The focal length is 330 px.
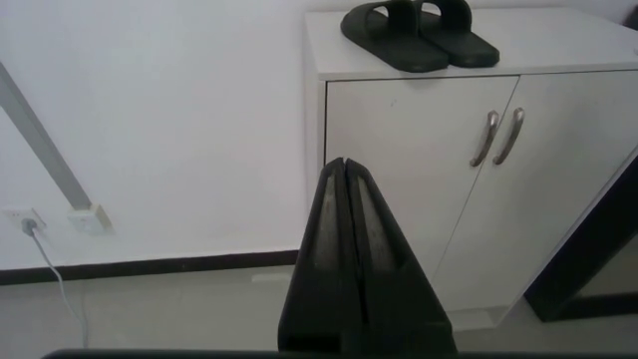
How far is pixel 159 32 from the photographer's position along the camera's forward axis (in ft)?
1.732

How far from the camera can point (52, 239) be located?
776 millimetres

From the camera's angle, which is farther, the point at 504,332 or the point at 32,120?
the point at 504,332

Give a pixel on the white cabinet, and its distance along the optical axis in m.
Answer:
[400,150], 0.415 m

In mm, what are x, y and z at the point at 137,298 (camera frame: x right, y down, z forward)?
(-473, 304, 846)

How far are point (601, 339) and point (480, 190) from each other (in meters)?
0.730

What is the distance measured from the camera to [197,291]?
865mm

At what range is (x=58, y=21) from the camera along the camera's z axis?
50.2 cm

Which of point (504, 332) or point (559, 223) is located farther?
point (504, 332)

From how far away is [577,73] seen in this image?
38.7cm

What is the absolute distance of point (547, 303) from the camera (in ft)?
2.695

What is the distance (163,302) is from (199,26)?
679mm

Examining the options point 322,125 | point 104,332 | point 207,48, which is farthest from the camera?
point 104,332

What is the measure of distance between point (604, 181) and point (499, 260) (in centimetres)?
20.8

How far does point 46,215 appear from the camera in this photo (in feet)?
2.394

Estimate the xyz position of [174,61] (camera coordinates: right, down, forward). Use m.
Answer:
(-0.245, -0.207, 0.557)

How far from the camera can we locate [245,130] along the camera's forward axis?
649 mm

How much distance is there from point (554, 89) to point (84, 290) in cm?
109.0
